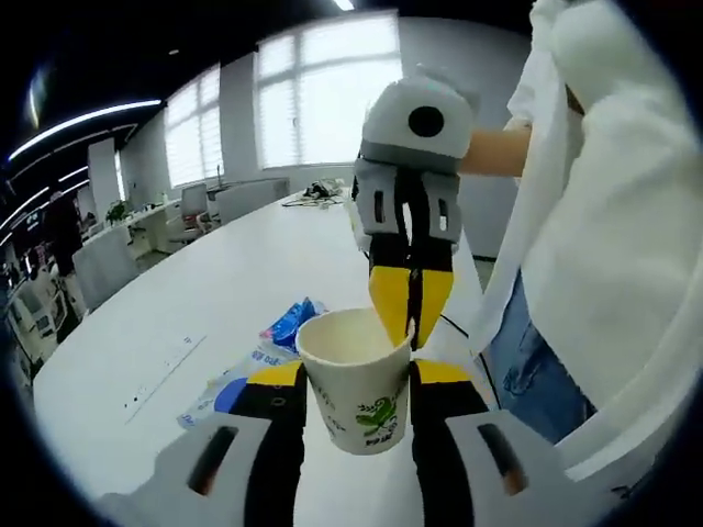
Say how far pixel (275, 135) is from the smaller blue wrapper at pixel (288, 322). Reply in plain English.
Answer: Taking depth into account, pixel (275, 135) and the smaller blue wrapper at pixel (288, 322) are 251.0 centimetres apart.
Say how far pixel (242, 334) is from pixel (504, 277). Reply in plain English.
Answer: Taking depth into account, pixel (242, 334) and pixel (504, 277) are 47.3 centimetres apart.
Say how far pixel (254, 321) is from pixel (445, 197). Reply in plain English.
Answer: Taking depth into account, pixel (254, 321) and pixel (445, 197) are 45.3 centimetres apart.
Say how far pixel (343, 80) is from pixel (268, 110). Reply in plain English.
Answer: Taking depth into account, pixel (343, 80) and pixel (268, 110) are 94.5 centimetres apart.
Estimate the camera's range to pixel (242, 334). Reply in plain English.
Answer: Pixel (242, 334) lies at roughly 41.6 centimetres from the camera.
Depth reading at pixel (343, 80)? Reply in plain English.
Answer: Relative to the camera, pixel (343, 80) sits at a depth of 178.3 centimetres.
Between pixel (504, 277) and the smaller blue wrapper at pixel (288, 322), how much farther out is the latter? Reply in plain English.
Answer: The additional distance from the camera to the smaller blue wrapper at pixel (288, 322), beyond pixel (504, 277), is 19.5 centimetres.
